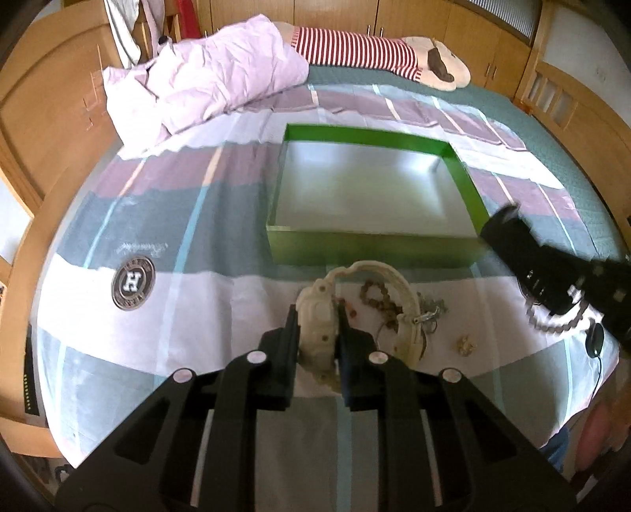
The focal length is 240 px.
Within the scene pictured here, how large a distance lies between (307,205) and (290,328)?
0.26 meters

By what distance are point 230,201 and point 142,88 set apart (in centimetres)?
41.2

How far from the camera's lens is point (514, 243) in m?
0.10

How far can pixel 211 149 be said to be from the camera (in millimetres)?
408

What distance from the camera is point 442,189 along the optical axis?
0.37 metres

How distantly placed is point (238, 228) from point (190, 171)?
0.17 m

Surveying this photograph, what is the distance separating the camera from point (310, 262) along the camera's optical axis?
28.6 cm

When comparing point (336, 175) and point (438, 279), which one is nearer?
point (438, 279)

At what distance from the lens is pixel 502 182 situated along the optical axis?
41.5 cm

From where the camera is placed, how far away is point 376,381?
0.07 metres

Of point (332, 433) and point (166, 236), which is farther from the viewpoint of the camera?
point (166, 236)

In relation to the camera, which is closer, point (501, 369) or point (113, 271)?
point (501, 369)

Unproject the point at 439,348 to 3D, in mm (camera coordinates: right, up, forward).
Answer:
(143, -115, 239)

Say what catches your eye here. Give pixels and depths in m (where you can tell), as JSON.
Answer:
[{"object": "striped bedspread", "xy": [157, 220], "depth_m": 0.317}, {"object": "cream-white watch", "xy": [317, 327], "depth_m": 0.098}, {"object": "open green box", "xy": [370, 248], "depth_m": 0.257}, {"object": "tiny pale trinket", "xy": [465, 346], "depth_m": 0.235}, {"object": "brown bead bracelet", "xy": [372, 297]}, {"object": "clasp", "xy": [425, 318]}]

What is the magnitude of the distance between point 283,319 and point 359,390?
19.4cm

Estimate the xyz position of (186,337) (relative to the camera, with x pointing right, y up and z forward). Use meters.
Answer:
(-0.146, -0.099, 0.233)

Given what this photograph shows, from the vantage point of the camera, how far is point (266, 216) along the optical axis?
1.069 feet

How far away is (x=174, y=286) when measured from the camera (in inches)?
10.42
